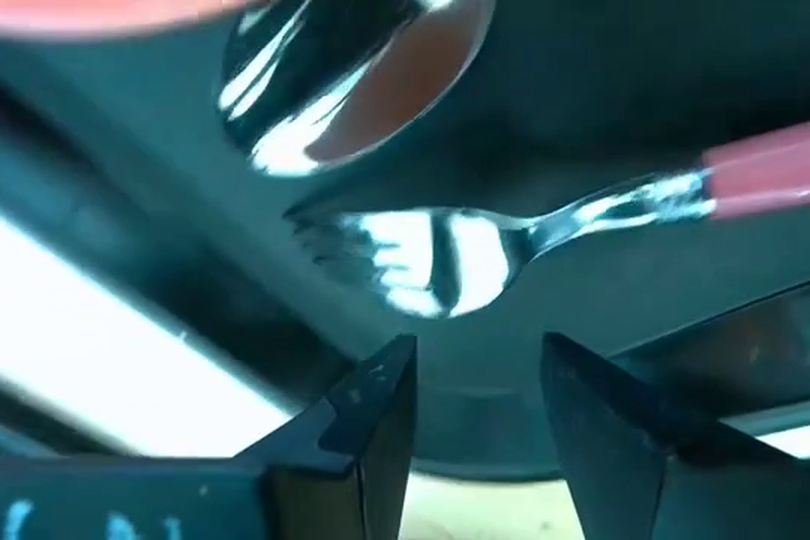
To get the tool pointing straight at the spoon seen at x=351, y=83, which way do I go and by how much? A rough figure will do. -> Move the gripper 3 cm left and 6 cm up.
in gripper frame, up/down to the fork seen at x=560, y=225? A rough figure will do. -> 3 cm up in the wrist view.
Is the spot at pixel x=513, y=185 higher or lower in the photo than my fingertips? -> In the photo, the spot at pixel x=513, y=185 appears higher than the fingertips.
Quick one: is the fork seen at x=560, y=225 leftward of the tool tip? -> No.
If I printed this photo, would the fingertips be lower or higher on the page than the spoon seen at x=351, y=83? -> In the photo, the fingertips appear lower than the spoon seen at x=351, y=83.
